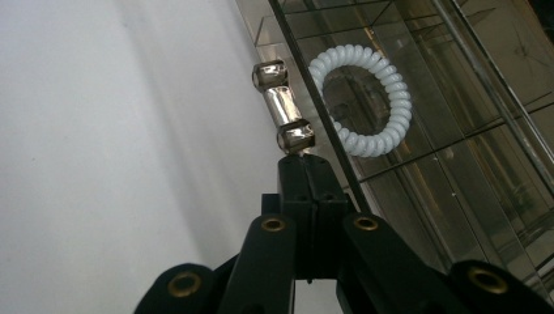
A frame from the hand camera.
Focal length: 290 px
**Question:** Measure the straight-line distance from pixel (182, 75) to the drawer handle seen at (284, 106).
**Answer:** 10.7 cm

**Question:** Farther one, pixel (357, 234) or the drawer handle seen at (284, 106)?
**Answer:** The drawer handle seen at (284, 106)

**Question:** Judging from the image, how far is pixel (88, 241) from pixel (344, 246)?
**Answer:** 14.4 cm

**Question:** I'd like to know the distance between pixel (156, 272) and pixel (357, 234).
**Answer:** 13.0 cm

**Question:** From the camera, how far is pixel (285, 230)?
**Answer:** 6.9 cm

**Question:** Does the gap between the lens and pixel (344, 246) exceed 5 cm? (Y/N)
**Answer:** Y

